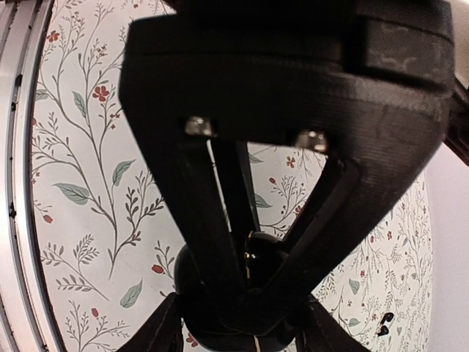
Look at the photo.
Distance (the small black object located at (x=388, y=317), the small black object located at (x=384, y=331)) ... 0.026 m
